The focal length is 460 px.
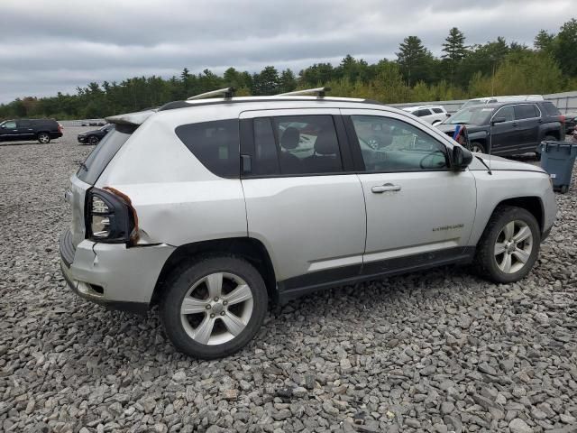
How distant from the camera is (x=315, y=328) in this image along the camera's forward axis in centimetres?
372

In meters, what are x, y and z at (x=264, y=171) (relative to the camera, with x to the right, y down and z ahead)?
(-0.17, -0.32, 3.27)

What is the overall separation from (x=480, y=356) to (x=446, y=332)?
371 millimetres

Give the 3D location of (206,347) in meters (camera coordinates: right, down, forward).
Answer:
(-0.58, 0.92, 3.20)

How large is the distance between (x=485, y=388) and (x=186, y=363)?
2.00 m

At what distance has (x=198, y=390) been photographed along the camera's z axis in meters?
2.97

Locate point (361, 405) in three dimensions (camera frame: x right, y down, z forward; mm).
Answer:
(443, 1152, 2795)

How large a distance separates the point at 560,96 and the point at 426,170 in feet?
128

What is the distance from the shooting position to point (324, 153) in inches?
139

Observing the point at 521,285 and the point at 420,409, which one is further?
the point at 521,285

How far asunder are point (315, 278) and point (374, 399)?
38.2 inches

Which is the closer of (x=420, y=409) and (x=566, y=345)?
(x=420, y=409)

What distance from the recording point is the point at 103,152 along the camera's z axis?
3369 mm

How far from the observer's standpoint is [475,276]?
4.53m

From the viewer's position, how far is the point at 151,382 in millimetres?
3082

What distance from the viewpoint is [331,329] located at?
3.69 metres

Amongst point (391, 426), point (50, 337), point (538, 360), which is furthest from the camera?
point (50, 337)

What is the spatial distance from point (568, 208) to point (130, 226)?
711cm

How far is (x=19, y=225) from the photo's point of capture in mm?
7680

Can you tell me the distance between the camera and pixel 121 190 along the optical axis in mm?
2873

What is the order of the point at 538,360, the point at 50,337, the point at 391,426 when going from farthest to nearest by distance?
the point at 50,337 > the point at 538,360 > the point at 391,426

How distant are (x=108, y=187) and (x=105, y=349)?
1358 millimetres

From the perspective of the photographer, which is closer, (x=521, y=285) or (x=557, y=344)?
(x=557, y=344)
